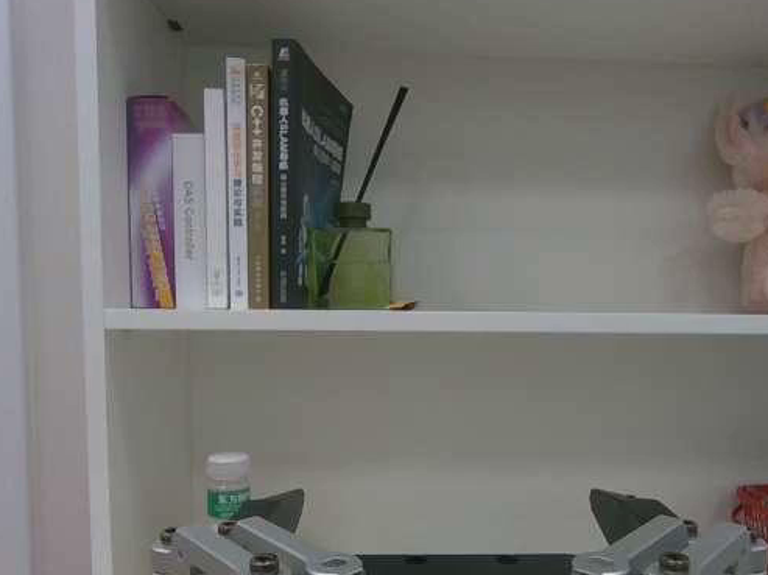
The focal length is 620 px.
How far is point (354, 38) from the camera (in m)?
0.728
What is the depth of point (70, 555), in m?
0.797
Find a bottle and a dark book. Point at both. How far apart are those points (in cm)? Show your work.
Bottle: at (229, 469), depth ≈ 58.1 cm
Dark book: at (312, 114), depth ≈ 64.4 cm
Difference across the image ≈ 36.9 cm
Depth difference = 64.4 − 58.1 = 6.3 cm
Total distance = √(difference across the image² + depth difference²) = √(36.9² + 6.3²) = 37.4 cm
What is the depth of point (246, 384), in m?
0.787
